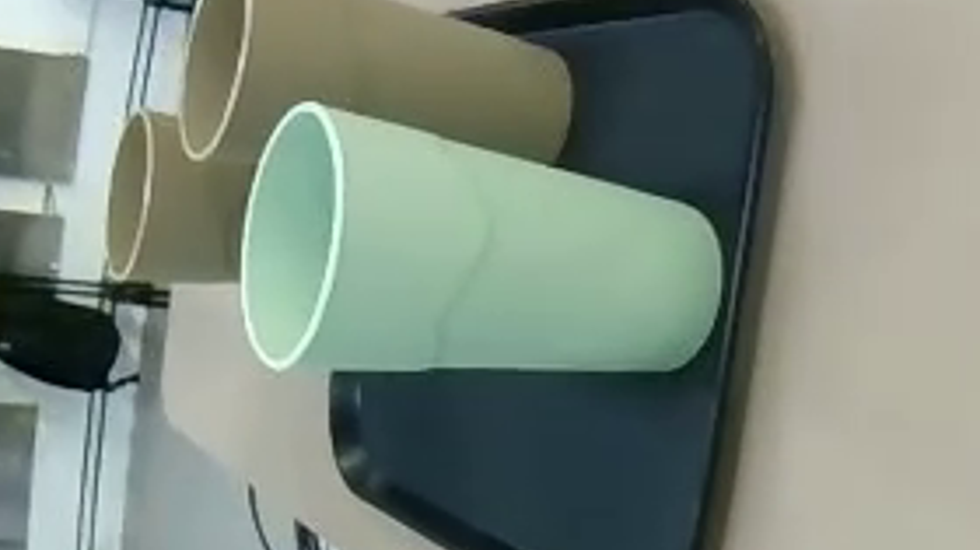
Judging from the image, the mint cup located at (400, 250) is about 172 mm long.
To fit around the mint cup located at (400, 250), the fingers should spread 72 mm.
